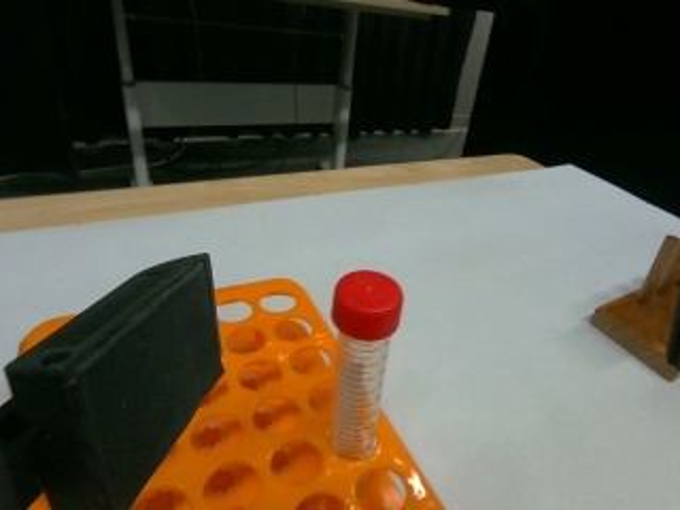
From where this photo was taken, how far away is the red cap?
13.2 centimetres
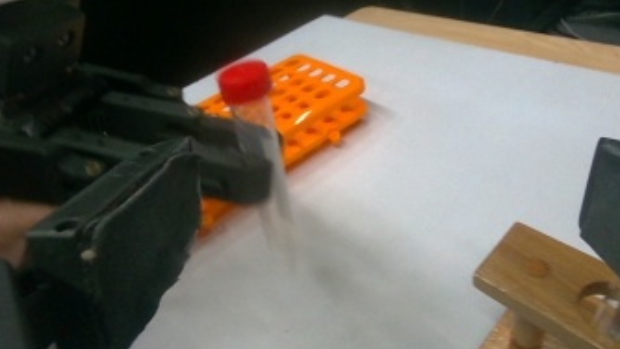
From where this photo was taken, how far away is the orange rack?
36.7 centimetres
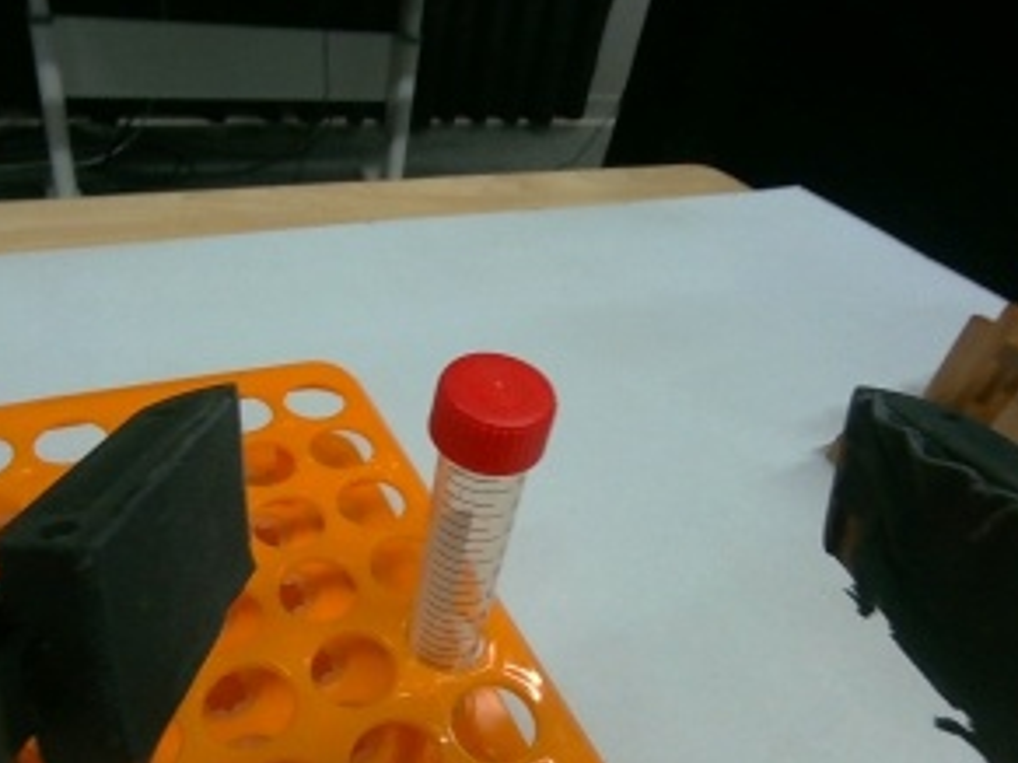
From where this photo was taken, how far away is the red cap?
12.5 centimetres
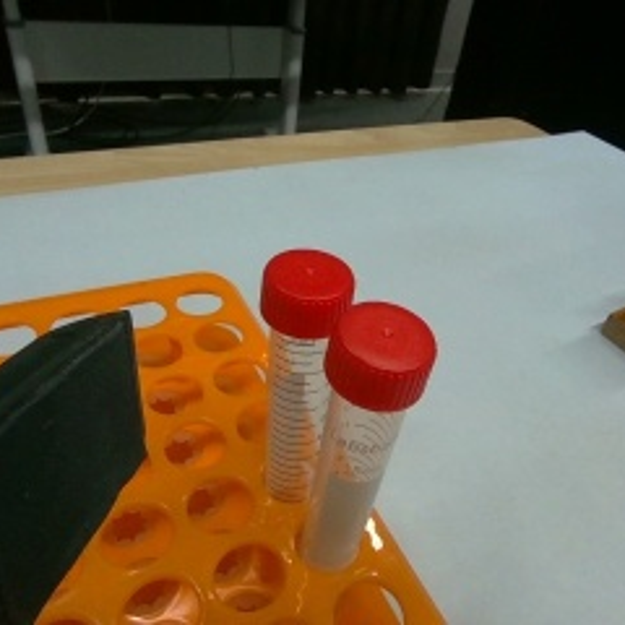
From where this photo was taken, how far away is the red cap at (384,350)?
10.6 centimetres
